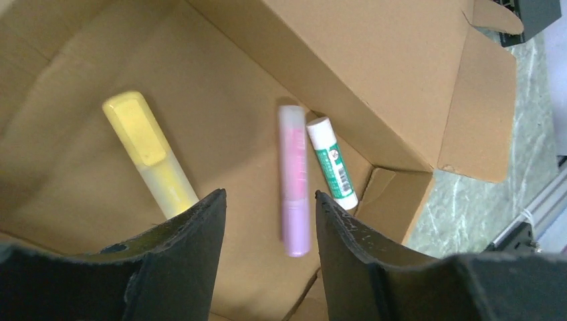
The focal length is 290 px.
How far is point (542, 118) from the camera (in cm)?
43.8
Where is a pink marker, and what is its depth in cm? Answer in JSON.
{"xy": [294, 180], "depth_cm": 22.2}
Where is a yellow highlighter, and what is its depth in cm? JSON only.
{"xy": [150, 156], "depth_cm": 17.4}
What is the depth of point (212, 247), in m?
0.119
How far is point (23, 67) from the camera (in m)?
0.148
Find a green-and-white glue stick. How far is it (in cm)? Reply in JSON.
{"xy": [331, 162], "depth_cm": 23.6}
